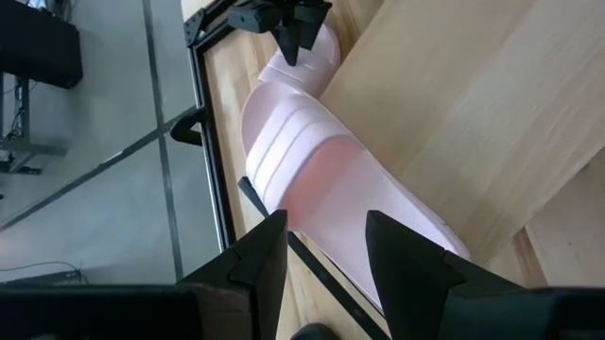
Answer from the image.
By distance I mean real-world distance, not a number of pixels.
Any idea how far the spot at (x=548, y=67) is from the spot at (x=399, y=287)? No need to be exact. Tell me briefly. Close to 0.2m.
Any idea how far the spot at (x=273, y=73) is from the spot at (x=181, y=88)? No need to be exact. Tell me briefly. Close to 1.8m.
Any idea how far the spot at (x=90, y=201) is from the spot at (x=163, y=200)? No need to be exact. Tell me briefly. Close to 1.0m.
For this image, determine the depth of the spot at (x=163, y=200). No need to be exact. Tell me briefly. Estimated at 2.0m.
For this image, determine the depth of the spot at (x=58, y=176). No need to be exact. Tell me briefly. I'd estimate 2.9m.
